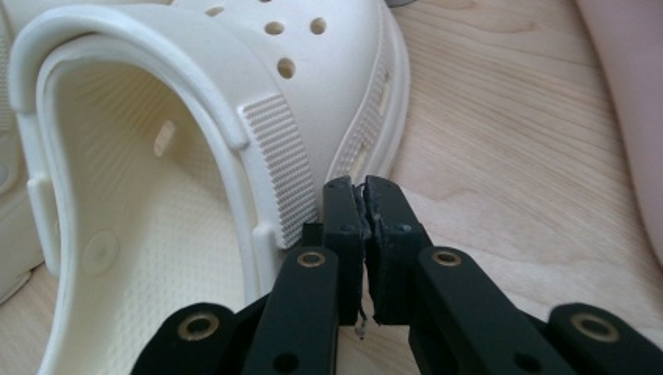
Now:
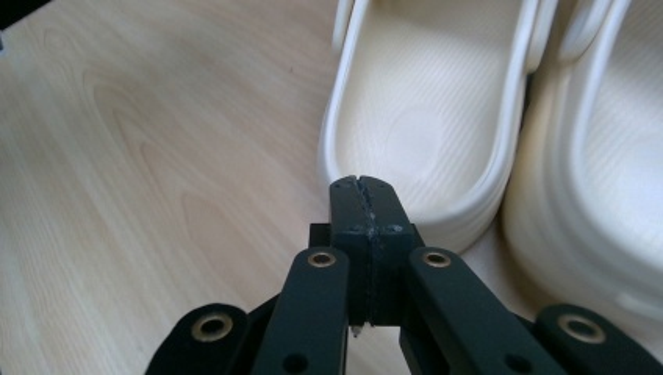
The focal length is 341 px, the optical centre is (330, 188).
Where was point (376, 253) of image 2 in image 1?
on the gripper
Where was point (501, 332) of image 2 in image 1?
on the gripper
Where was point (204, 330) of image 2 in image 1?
on the gripper
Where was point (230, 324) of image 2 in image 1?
on the gripper
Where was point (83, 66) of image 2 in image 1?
out of view
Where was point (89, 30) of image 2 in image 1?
out of view
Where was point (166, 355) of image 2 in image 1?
on the gripper
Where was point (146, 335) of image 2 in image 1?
out of view
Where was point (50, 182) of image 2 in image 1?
out of view
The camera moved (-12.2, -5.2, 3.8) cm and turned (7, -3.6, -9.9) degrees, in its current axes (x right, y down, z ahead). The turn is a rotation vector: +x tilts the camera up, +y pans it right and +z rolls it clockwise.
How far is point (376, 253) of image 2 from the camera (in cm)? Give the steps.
In image 1: it moves with the camera, so can't triangulate
Estimated depth ~ 7.9 cm
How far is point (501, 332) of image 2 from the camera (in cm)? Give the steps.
In image 1: it moves with the camera, so can't triangulate
Estimated depth ~ 5.3 cm
